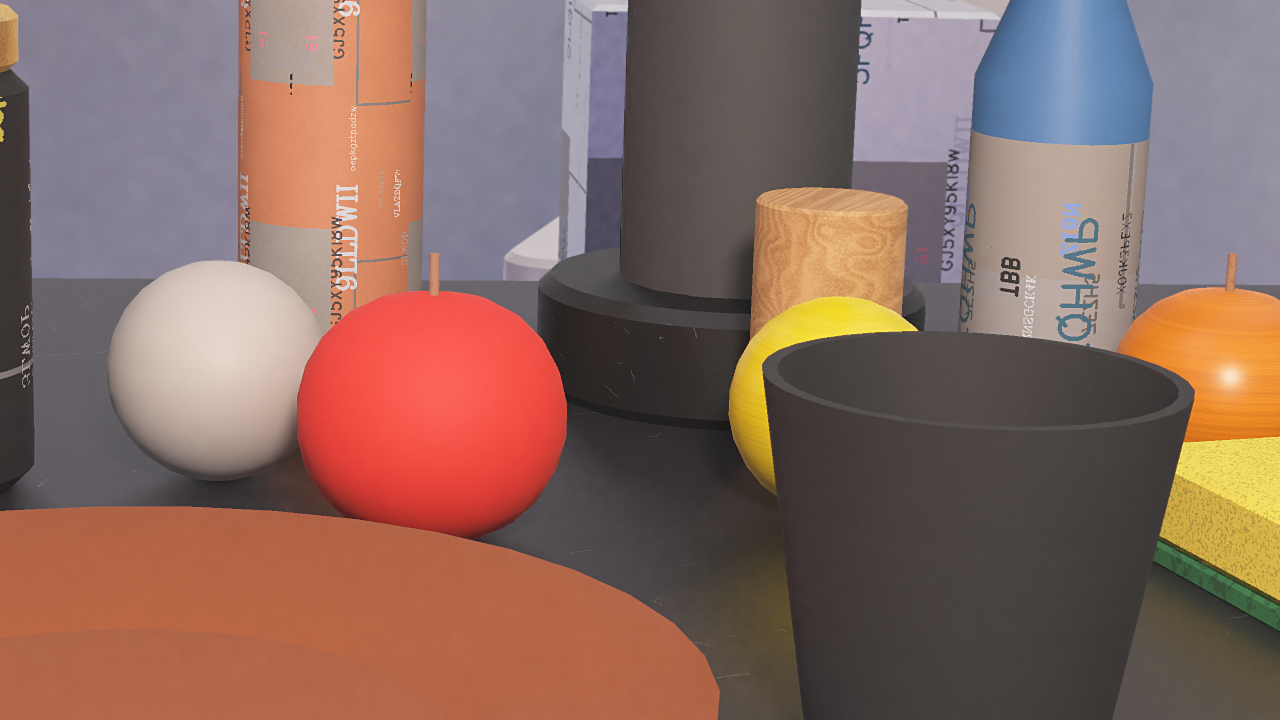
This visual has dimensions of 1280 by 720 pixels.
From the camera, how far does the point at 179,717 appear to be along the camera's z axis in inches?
20.66

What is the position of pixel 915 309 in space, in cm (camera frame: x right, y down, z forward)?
(8.3, -1.5, 80.4)

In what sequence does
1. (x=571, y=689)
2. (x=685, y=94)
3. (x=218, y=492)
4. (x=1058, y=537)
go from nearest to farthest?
(x=1058, y=537) → (x=571, y=689) → (x=218, y=492) → (x=685, y=94)

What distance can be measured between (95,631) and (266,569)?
0.137 ft

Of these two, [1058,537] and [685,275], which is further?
[685,275]

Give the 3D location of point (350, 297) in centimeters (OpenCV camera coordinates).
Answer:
(-8.2, -1.8, 75.3)

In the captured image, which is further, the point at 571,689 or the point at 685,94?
the point at 685,94

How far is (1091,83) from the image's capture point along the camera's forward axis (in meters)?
0.733

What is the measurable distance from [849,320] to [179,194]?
9.388ft

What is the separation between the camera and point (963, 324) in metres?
0.768

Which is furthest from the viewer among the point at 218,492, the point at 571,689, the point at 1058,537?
the point at 218,492

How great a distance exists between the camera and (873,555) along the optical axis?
0.491 meters

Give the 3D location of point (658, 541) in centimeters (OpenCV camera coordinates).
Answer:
(0.5, 4.5, 66.7)

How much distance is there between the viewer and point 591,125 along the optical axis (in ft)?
5.755

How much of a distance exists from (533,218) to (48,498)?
268.8cm

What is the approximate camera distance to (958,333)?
553 mm

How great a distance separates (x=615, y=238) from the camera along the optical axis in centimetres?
177.4

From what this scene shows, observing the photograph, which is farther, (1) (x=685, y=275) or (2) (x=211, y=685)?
(1) (x=685, y=275)

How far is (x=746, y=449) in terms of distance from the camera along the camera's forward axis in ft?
2.240

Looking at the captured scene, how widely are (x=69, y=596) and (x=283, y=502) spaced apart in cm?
11.3

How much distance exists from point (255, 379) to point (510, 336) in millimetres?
77

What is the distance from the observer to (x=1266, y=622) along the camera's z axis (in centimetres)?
61.7

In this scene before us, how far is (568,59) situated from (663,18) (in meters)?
1.080
